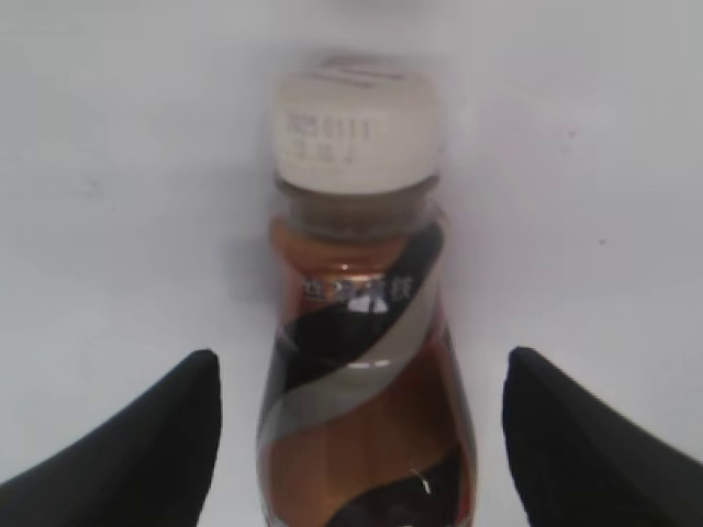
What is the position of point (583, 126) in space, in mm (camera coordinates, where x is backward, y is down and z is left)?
(-128, -28, -54)

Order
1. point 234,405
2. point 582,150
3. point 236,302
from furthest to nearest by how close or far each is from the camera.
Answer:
point 234,405 > point 236,302 > point 582,150

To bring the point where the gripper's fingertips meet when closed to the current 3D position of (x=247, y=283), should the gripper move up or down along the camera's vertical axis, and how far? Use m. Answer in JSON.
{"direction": "up", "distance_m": 0.021}

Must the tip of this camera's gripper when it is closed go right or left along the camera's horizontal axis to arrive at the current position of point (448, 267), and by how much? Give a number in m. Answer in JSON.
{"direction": "right", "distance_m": 0.024}

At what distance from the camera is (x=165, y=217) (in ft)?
0.465

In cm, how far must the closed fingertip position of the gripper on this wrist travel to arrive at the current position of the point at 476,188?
5.6

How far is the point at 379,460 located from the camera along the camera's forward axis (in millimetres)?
112

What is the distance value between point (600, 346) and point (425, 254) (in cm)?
8.7

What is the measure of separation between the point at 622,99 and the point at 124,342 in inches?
5.87

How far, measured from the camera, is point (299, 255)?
101 mm

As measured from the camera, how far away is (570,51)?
11.9cm

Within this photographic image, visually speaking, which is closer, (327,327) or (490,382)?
(327,327)

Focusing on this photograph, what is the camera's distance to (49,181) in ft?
0.451

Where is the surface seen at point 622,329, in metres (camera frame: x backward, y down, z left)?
(-0.156, 0.024, -0.077)

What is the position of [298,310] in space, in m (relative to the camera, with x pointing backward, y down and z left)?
(-0.107, 0.013, 0.011)

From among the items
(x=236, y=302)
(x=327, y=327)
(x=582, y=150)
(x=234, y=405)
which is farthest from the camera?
(x=234, y=405)

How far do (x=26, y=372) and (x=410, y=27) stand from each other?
6.00 inches

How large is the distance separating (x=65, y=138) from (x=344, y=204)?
8.0 centimetres

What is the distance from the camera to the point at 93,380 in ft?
0.561

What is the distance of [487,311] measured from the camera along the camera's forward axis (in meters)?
0.154

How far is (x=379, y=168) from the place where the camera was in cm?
9.2

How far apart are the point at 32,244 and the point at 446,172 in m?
0.112

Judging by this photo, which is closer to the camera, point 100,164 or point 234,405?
point 100,164

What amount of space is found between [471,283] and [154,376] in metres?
0.101

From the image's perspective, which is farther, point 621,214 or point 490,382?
point 490,382

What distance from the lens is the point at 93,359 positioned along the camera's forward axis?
0.546ft

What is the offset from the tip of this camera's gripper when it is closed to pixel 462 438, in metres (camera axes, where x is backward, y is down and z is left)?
(-0.004, 0.013, -0.023)
